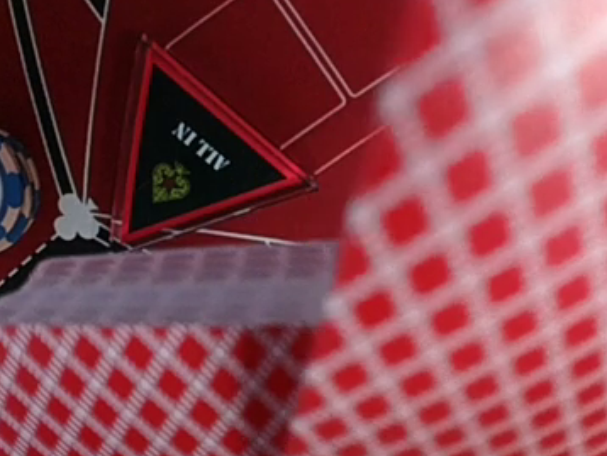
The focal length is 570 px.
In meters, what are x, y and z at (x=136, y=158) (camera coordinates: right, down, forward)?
(-0.050, -0.020, 0.167)

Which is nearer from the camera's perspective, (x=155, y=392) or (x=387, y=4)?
(x=155, y=392)

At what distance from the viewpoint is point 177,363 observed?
40 mm

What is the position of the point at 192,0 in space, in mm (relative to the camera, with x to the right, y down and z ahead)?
(-33, -66, 157)

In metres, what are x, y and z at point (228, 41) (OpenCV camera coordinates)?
(-0.023, -0.054, 0.161)

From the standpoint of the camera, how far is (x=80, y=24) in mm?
157

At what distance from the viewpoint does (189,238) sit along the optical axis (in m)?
0.18

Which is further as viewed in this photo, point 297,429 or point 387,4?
point 387,4

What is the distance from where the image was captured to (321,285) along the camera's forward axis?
45mm

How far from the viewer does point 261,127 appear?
170mm

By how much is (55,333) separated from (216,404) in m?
0.01

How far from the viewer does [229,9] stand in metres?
0.16

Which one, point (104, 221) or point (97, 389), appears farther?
point (104, 221)

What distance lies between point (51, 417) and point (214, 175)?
0.13m

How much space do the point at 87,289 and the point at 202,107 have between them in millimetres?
125

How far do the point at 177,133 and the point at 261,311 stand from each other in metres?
0.13

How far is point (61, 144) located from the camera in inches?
6.63

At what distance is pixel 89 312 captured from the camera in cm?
4.1

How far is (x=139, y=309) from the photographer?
42 mm

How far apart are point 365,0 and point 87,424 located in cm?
14.8
